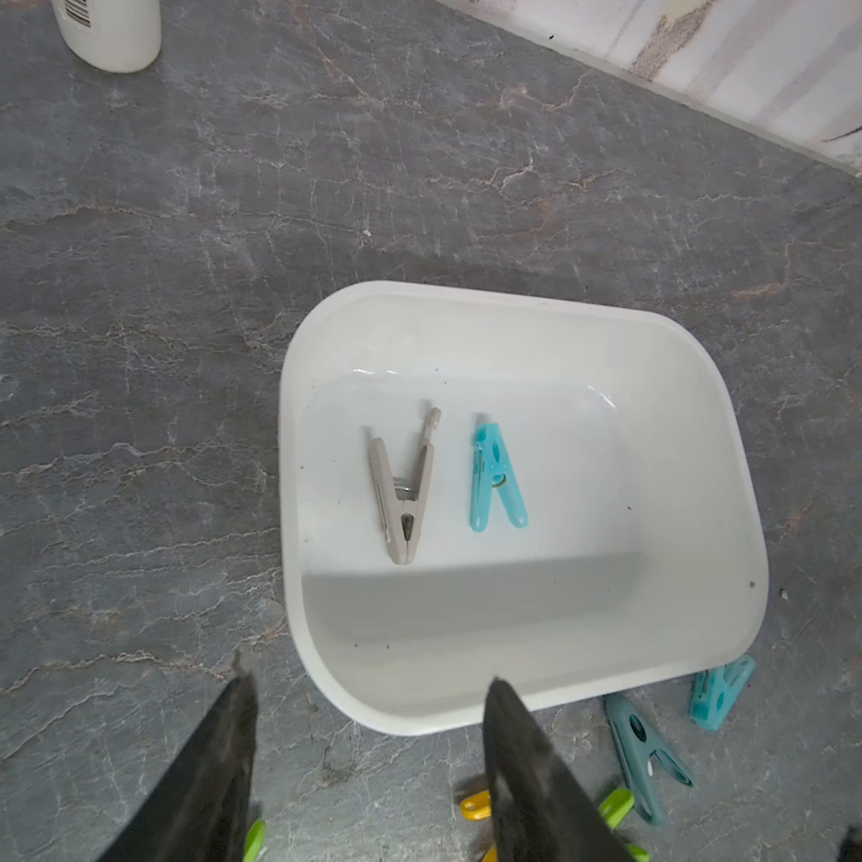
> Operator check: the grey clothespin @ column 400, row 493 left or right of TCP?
right
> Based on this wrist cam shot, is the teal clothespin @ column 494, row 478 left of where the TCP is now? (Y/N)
N
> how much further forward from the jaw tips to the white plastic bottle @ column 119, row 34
23.0 cm
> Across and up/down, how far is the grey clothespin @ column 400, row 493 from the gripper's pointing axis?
right: 1.8 cm, down: 5.0 cm
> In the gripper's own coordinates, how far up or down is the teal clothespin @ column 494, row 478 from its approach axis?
down: 5.6 cm
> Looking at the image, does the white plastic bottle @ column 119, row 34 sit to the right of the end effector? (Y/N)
N
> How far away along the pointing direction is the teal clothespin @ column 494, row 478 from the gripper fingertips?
16.4 cm
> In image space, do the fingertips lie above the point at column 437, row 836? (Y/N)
Y
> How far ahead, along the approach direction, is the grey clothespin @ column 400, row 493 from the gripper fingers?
14.1 cm
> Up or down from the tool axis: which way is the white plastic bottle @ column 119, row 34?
up
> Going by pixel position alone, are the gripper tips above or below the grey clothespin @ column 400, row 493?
below
